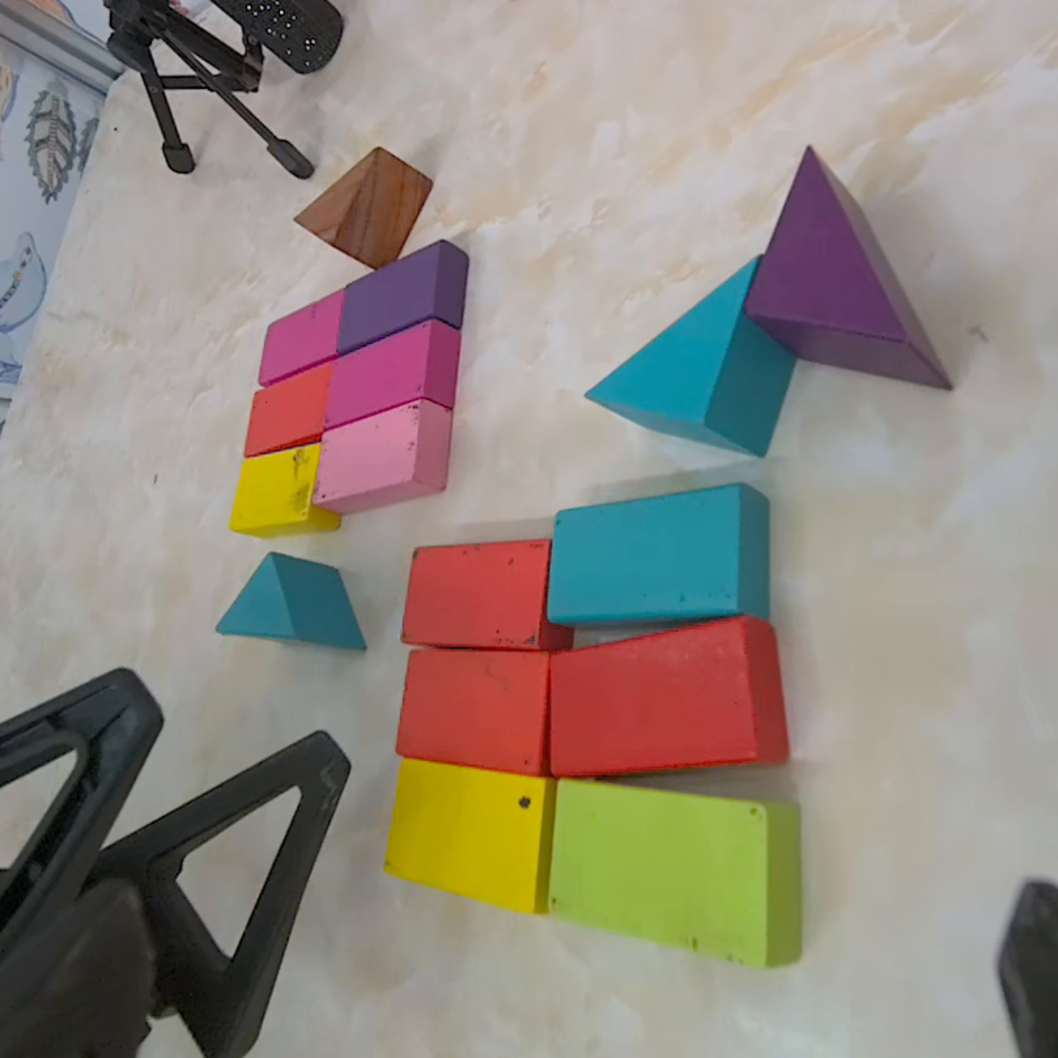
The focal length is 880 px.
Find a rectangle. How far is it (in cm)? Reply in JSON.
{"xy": [665, 866], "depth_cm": 21.3}
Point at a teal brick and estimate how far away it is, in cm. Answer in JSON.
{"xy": [665, 556], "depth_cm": 24.2}
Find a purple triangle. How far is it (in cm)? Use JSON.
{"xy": [831, 305], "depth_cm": 21.7}
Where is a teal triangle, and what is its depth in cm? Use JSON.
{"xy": [290, 604], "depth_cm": 32.9}
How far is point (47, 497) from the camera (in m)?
0.568
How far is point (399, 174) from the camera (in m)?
0.394
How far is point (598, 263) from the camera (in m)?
0.316
